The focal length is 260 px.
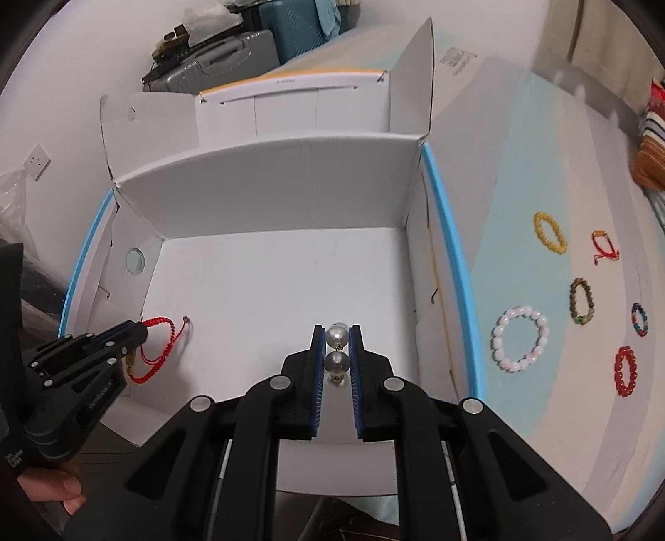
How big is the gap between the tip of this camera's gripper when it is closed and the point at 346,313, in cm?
11.3

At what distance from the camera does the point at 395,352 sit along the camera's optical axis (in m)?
0.22

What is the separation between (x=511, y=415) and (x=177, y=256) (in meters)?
0.43

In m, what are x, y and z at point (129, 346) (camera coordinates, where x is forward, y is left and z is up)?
(0.140, 0.160, -0.057)

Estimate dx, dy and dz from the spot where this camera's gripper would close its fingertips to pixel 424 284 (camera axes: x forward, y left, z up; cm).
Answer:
(7.5, -6.9, 2.5)

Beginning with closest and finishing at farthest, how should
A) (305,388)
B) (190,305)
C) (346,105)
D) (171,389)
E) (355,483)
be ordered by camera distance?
(305,388) < (355,483) < (171,389) < (190,305) < (346,105)

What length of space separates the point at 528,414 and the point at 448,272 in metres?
0.20

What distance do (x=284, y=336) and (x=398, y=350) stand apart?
4.24 inches

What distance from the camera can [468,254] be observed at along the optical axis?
262 mm

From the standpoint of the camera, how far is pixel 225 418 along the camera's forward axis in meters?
0.06

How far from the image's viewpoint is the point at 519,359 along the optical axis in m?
0.20

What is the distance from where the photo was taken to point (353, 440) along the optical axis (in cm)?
18.9

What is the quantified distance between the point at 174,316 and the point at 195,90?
0.67 meters

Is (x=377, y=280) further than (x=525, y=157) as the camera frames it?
No

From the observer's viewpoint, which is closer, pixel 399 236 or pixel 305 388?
pixel 305 388

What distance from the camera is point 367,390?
0.08 m

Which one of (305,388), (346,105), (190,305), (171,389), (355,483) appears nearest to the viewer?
(305,388)

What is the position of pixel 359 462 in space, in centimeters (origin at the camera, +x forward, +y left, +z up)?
(18.2, -1.8, -17.1)

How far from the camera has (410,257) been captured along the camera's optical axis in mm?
259

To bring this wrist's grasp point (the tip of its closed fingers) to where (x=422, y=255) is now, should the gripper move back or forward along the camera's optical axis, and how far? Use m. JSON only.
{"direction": "forward", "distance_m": 0.079}

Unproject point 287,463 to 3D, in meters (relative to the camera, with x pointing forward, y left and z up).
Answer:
(0.189, 0.049, -0.182)

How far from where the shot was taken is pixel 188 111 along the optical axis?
32.4 cm

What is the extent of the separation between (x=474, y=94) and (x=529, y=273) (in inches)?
20.89

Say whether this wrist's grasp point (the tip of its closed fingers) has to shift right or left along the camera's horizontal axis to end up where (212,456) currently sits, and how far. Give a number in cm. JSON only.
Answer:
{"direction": "left", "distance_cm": 3.6}

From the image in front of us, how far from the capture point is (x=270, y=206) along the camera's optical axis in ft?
0.83

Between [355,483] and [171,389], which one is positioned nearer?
[355,483]

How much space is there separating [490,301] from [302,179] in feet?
0.73
